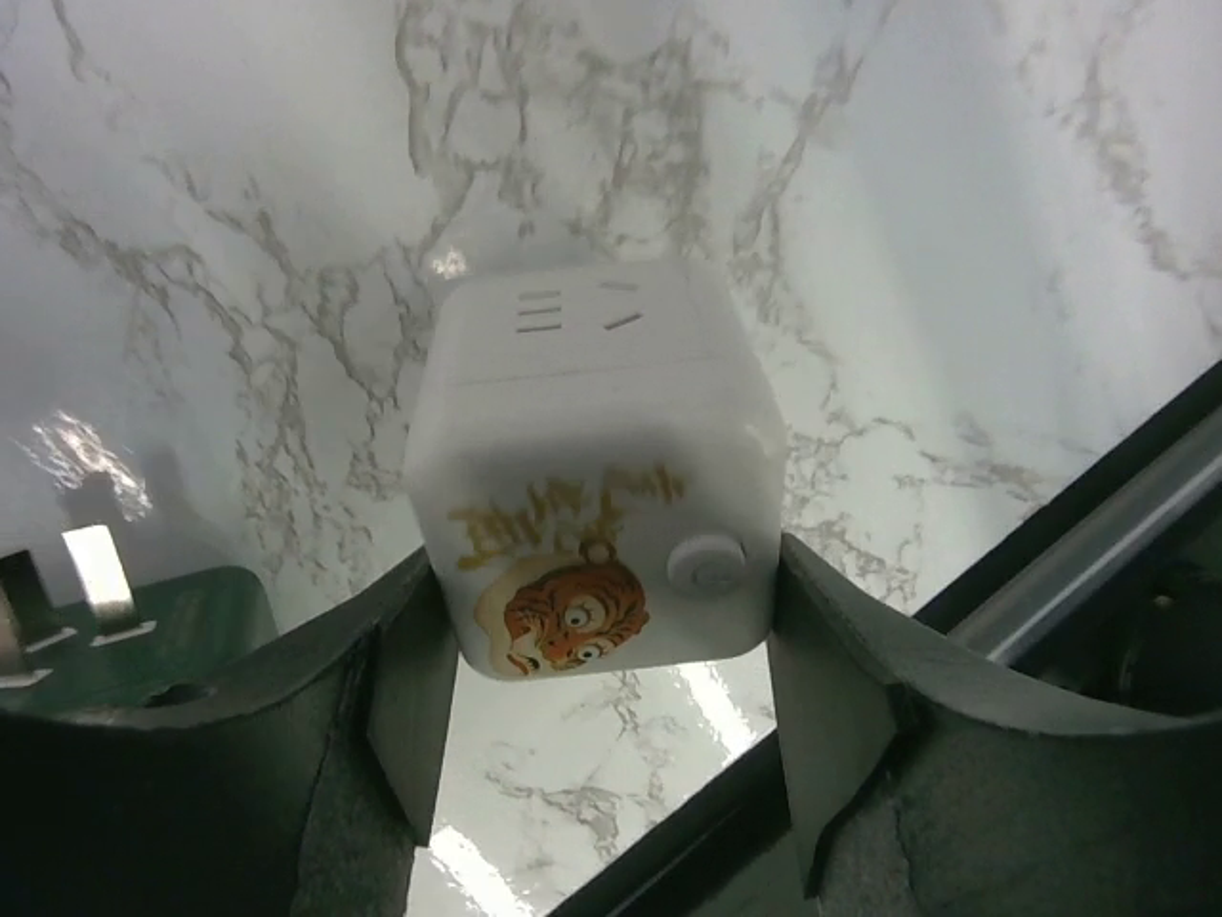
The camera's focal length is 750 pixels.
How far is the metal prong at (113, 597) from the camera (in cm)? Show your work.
Real size ~ 2.2 cm
Edges: (94, 526), (124, 638)
Size in pixels = sqrt((124 - 94)**2 + (638 - 526)**2) = 116 px
Distance from the camera = focal length * real size / size in pixels = 750 * 2.2 / 116 = 14.2 cm
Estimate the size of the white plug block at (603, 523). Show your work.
Real size ~ 7.7 cm
Edges: (575, 270), (619, 667)
Size in pixels = sqrt((619 - 575)**2 + (667 - 270)**2) = 399 px
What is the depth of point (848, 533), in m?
0.229
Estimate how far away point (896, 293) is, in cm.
21.5
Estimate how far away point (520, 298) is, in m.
0.142
